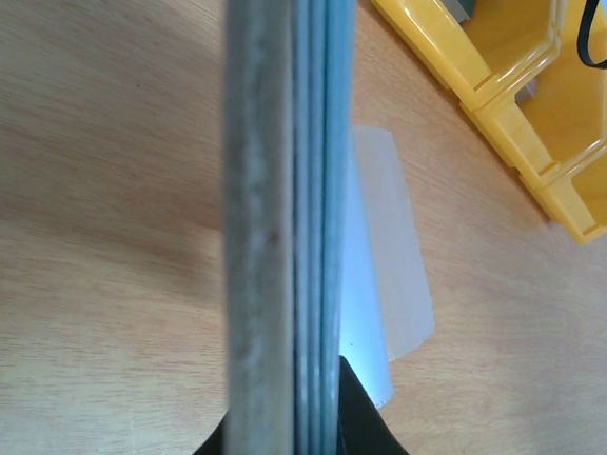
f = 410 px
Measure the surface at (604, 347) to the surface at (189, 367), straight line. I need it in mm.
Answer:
605
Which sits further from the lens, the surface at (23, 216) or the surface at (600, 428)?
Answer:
surface at (600, 428)
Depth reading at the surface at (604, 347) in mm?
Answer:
562
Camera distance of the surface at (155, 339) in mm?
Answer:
180
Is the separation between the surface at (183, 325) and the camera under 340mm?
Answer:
yes
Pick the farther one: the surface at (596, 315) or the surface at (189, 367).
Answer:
surface at (596, 315)
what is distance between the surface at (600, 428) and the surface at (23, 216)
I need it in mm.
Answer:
670
